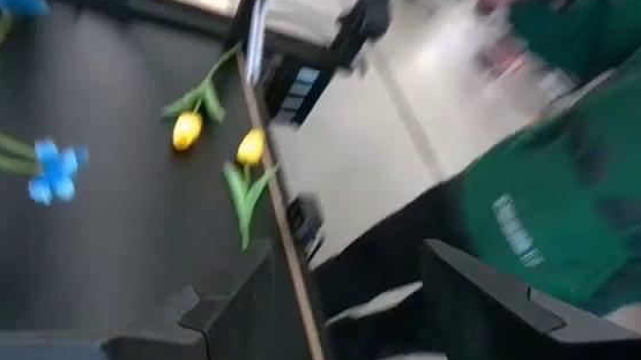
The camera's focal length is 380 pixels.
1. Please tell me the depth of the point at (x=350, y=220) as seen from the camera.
1.94 m.
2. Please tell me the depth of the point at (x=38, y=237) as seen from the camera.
0.36 m.
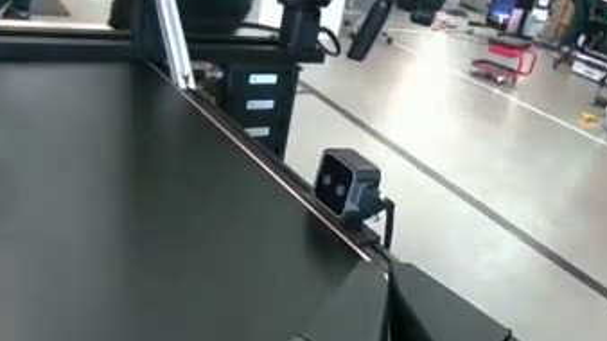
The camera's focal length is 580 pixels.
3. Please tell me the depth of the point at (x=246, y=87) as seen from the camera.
0.87 m.
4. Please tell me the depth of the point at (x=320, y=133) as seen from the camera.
3.05 m.
